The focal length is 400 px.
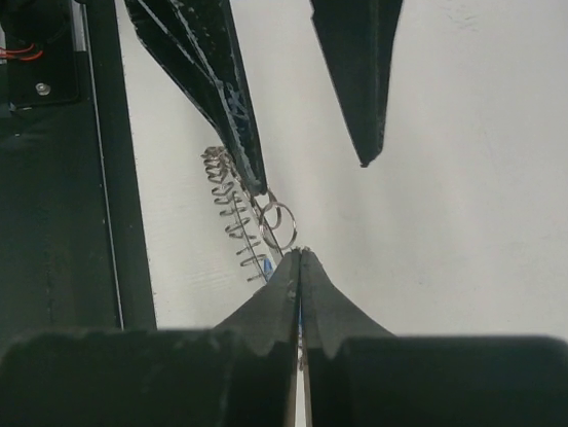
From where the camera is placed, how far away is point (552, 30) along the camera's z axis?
0.577m

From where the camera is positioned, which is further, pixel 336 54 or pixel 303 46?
pixel 303 46

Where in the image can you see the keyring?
(294, 232)

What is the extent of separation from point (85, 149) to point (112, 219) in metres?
0.084

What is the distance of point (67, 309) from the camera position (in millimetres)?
412

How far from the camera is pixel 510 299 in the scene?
0.477 metres

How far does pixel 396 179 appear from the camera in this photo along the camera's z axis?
0.492 metres

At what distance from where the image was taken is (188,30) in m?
0.117

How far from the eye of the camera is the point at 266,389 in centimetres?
4.7

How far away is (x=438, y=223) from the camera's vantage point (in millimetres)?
486

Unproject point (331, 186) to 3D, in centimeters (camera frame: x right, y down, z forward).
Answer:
(5.7, -3.2, 47.9)

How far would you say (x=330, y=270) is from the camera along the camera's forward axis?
457 millimetres

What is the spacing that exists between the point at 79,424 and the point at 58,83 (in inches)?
20.21

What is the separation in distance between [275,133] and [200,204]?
124mm

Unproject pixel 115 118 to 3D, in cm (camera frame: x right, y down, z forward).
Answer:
(-19.2, -10.8, 46.6)

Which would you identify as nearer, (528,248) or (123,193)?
(123,193)

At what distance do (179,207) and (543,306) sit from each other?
45.8 cm

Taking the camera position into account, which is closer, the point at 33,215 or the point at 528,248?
the point at 33,215
